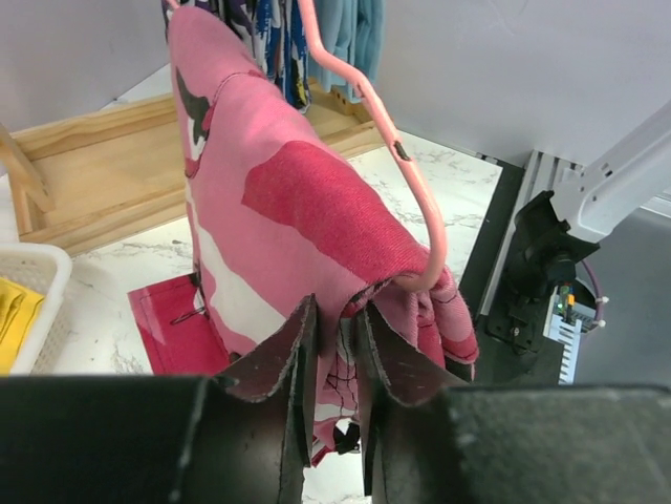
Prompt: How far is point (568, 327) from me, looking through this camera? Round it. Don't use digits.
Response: fifty-four centimetres

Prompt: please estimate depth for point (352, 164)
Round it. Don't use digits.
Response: seventy-one centimetres

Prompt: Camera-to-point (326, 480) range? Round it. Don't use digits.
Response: forty-two centimetres

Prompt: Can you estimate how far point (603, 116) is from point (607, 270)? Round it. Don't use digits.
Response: twenty-six centimetres

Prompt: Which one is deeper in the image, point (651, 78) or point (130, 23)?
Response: point (130, 23)

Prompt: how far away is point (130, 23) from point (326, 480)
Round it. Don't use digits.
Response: eighty-one centimetres

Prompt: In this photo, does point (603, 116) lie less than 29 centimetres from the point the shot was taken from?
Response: no

